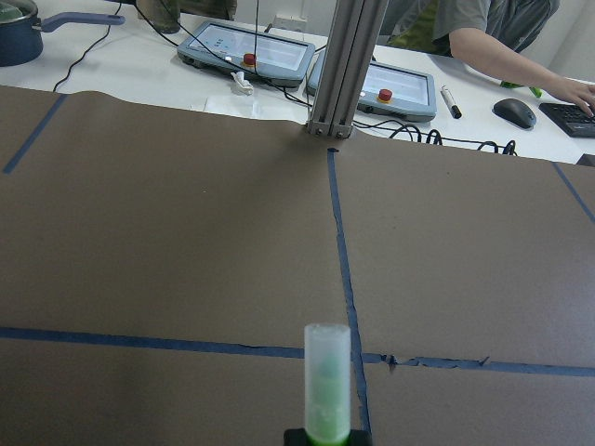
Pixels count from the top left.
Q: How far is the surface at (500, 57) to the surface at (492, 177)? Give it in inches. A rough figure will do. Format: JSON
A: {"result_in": 25}
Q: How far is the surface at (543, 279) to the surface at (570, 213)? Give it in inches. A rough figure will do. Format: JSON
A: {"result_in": 7}
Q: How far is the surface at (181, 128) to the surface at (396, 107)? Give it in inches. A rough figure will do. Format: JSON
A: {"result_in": 21}
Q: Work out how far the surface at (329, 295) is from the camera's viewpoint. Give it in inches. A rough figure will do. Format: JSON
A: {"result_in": 18}
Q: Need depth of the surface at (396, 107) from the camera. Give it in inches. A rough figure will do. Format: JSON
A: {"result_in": 38}
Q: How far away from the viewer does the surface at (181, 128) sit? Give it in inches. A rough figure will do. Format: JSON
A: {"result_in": 25}
